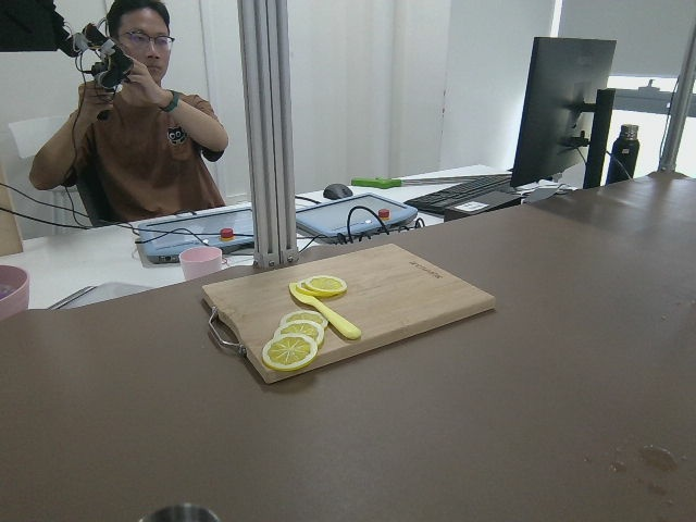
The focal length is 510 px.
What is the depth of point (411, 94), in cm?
267.4
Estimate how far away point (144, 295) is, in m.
0.716
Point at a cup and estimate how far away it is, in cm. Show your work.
Pixel: (199, 261)
Edge pixels: (182, 266), (221, 253)
Size in pixels = √((221 - 182)² + (266 - 253)²) = 41 px
Real size ≈ 7.5 cm
Depth = focal length · real size / size in pixels = 510 · 7.5 / 41 = 93.3 cm
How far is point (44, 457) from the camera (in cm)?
43.4
